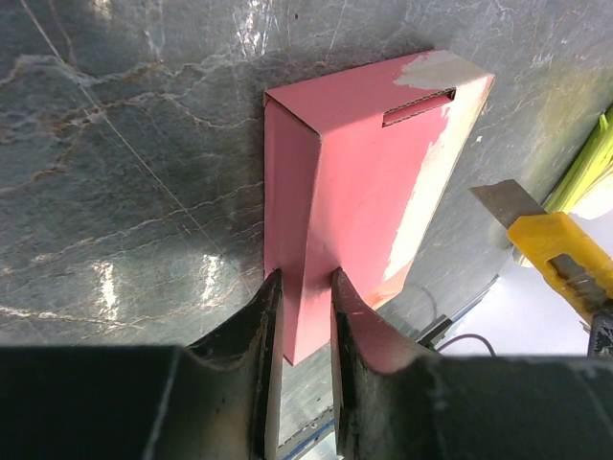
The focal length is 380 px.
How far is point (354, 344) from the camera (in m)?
0.078
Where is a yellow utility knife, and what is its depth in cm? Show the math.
Location: (571, 263)
Endpoints: (530, 261), (572, 219)
Apparent span = sqrt((572 - 530)^2 + (261 - 219)^2) = 59 px
Physical span: about 2.0 cm
Distance = focal length * physical span / apparent span = 380 * 2.0 / 59 = 12.9 cm
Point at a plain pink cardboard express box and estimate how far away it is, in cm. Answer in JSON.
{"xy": [365, 141], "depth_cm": 10.3}
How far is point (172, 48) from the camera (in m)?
0.080
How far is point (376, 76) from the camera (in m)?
0.116
